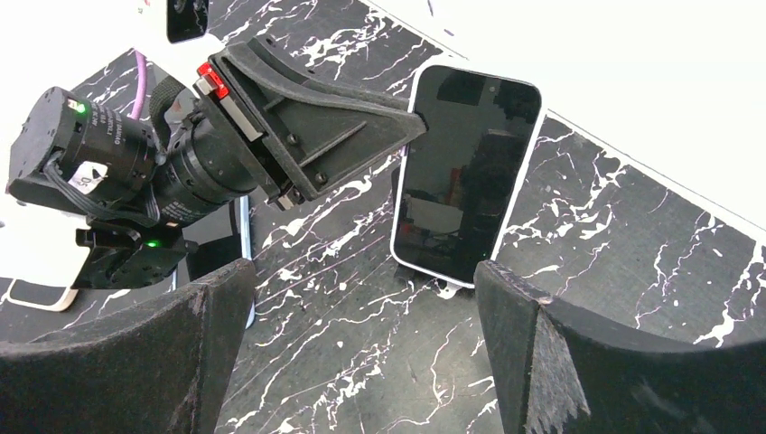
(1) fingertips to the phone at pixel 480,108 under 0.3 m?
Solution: yes
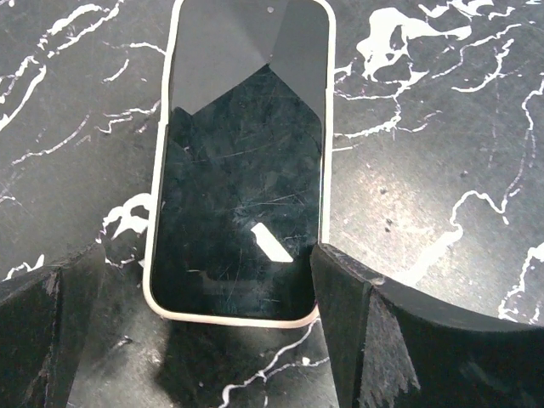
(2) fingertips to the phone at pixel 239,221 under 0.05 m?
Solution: yes
